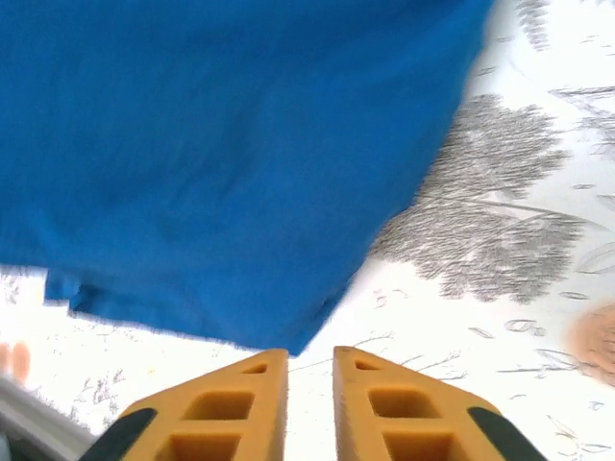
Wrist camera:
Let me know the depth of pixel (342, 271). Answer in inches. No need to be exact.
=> 8 inches
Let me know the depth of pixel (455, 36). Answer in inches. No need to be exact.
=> 6 inches
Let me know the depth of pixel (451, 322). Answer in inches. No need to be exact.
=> 6 inches
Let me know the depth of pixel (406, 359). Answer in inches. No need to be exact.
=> 7 inches
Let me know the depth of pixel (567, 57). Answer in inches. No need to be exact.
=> 6 inches
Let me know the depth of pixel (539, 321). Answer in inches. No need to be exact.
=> 6 inches
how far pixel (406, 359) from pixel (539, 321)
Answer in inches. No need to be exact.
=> 2 inches
